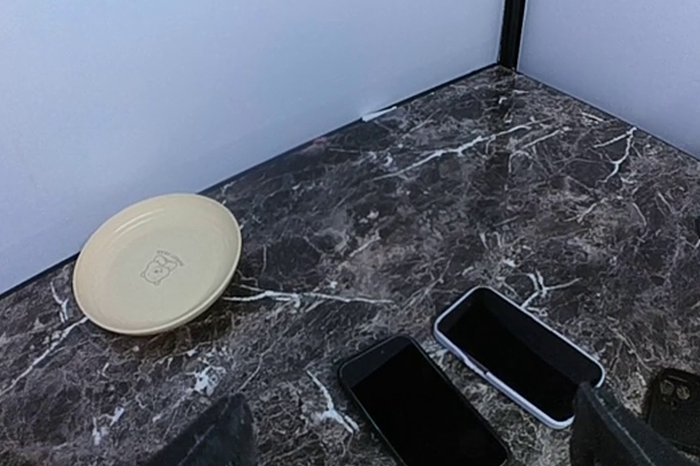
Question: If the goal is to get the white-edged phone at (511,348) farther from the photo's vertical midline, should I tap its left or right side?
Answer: left

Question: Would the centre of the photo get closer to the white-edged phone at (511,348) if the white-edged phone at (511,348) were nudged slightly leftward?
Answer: yes

